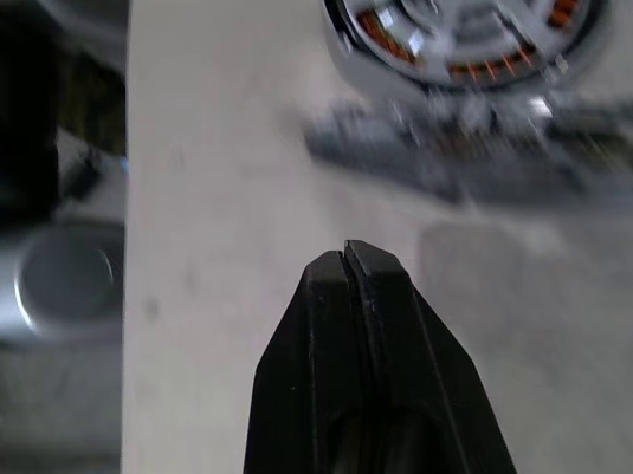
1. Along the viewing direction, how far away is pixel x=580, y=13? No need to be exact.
Approximately 144mm.
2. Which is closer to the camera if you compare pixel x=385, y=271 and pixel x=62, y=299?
Pixel x=385, y=271 is the nearer one.
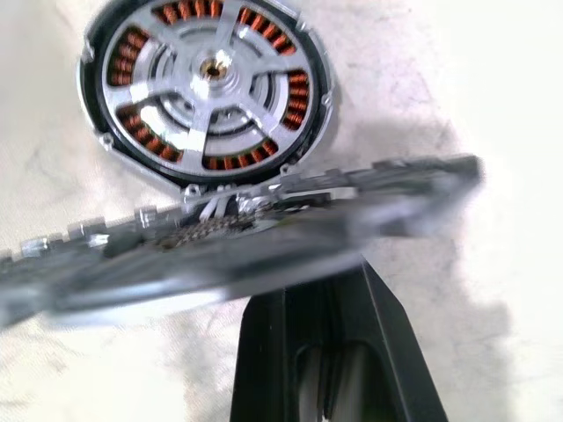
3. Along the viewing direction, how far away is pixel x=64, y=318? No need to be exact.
Approximately 67mm.
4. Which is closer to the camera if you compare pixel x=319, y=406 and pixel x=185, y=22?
Pixel x=319, y=406 is the nearer one.
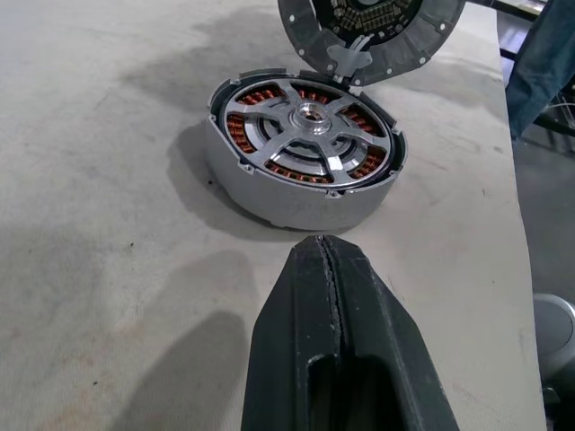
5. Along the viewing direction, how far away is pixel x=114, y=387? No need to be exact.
Approximately 106mm.
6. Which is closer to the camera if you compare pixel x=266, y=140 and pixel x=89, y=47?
Pixel x=266, y=140 is the nearer one.
